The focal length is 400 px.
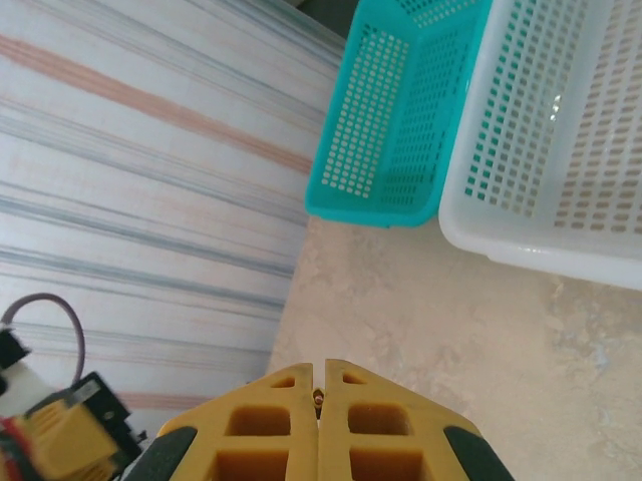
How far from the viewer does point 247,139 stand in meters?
0.767

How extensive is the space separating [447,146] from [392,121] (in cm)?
26.4

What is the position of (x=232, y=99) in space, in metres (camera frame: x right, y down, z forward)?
(-0.163, -0.261, 0.742)

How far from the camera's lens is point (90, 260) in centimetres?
66.4

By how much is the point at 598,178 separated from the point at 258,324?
65.4cm

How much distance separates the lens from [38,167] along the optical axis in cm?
61.2

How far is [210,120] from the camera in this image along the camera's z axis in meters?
0.728

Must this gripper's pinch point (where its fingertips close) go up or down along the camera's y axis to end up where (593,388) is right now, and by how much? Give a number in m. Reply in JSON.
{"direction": "down", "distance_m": 0.086}

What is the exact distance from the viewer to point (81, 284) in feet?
2.171

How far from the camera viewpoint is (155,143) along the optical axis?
0.689 metres

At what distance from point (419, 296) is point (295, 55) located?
55.6 centimetres

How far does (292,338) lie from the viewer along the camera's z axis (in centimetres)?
72.2

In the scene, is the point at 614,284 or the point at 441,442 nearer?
the point at 441,442

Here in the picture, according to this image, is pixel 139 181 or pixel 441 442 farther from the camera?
pixel 139 181

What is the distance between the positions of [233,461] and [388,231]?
523 millimetres

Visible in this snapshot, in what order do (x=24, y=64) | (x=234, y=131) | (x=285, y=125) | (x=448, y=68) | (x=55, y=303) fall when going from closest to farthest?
(x=448, y=68), (x=24, y=64), (x=55, y=303), (x=234, y=131), (x=285, y=125)

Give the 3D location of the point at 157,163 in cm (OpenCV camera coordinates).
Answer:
(-28.3, -13.1, 69.5)

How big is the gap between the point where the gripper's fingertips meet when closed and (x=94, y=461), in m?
0.176

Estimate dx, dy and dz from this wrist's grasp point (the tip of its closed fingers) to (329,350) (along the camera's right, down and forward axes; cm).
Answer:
(1.6, 14.2, 52.5)

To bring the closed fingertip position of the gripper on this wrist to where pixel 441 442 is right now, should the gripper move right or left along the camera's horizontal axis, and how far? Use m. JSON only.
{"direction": "right", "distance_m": 0.018}

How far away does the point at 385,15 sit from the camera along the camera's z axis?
1.926 ft

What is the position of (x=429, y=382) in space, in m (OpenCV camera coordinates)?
(0.126, 0.164, 0.447)

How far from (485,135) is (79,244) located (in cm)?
63.2

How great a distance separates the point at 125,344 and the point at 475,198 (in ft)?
2.118

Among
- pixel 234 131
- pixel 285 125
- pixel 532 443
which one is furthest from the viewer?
pixel 285 125

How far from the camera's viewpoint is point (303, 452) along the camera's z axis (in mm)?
58

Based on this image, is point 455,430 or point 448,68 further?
point 448,68
